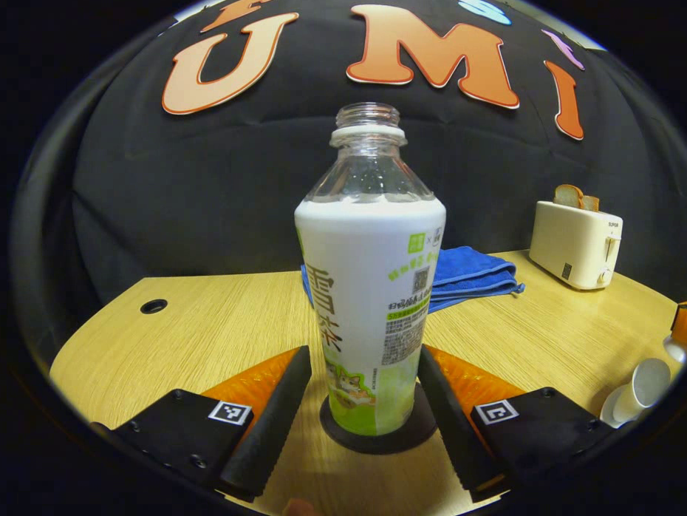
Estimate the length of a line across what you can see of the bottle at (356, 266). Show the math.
Physical size ≈ 4.8 cm
Edges: (303, 257), (432, 280)
Size in the image = √((432 − 303)² + (280 − 257)²) = 131 px
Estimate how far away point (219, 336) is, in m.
0.234
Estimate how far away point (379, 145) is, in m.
0.080
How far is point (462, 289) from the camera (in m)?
0.296
